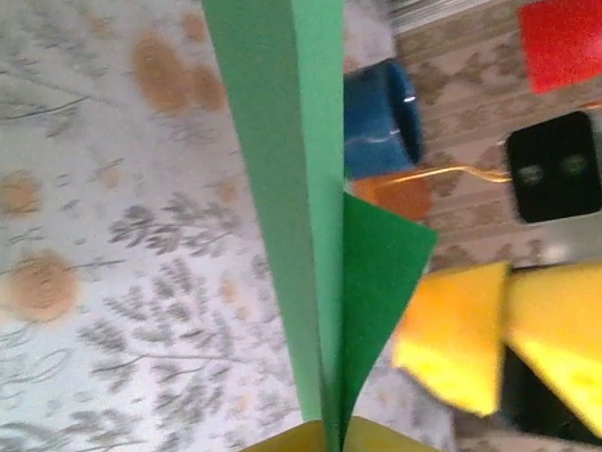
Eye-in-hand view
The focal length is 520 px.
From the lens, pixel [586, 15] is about 436 mm away.
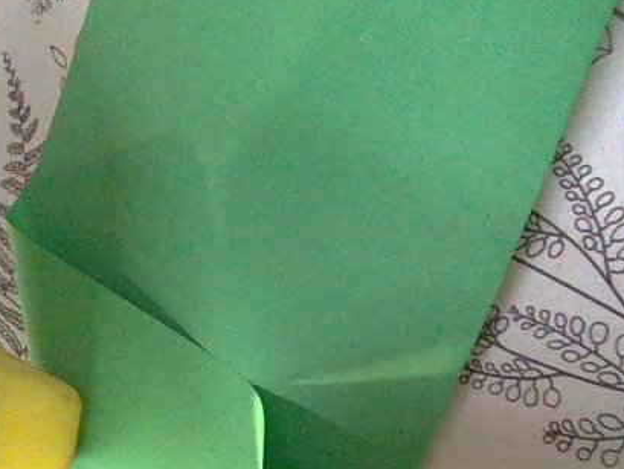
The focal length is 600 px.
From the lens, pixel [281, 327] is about 94 mm away.
